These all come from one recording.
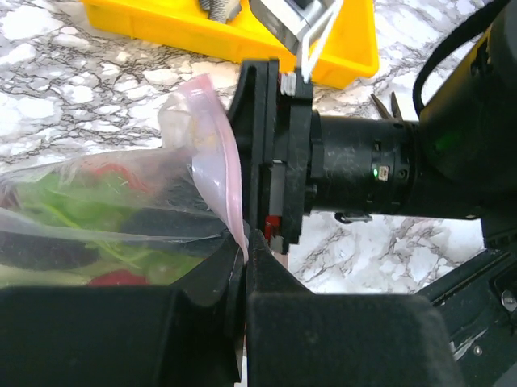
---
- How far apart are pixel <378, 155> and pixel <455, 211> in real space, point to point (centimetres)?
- ~5.6 centimeters
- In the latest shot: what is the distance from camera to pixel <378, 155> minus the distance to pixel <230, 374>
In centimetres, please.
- About 8.5 centimeters further away.
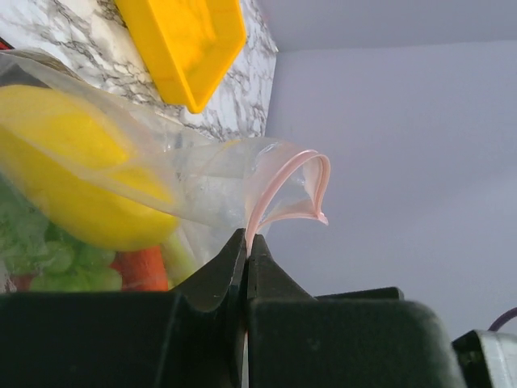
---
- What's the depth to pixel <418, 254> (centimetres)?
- Looks like 78.6 centimeters.
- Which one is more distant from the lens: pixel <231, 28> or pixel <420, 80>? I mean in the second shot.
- The more distant is pixel <420, 80>.
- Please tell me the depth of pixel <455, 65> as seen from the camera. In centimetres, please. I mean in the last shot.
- I'd say 83.6 centimeters.
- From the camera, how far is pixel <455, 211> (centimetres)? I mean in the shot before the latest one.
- Somewhere near 17.2 centimeters.
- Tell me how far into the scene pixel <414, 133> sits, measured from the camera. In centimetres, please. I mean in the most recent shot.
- Maybe 84.9 centimeters.
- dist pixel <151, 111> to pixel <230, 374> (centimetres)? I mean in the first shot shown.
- I'd say 34.1 centimeters.
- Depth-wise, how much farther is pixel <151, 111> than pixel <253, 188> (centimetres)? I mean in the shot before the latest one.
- Roughly 21.0 centimeters.
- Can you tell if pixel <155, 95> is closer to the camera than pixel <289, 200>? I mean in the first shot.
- no
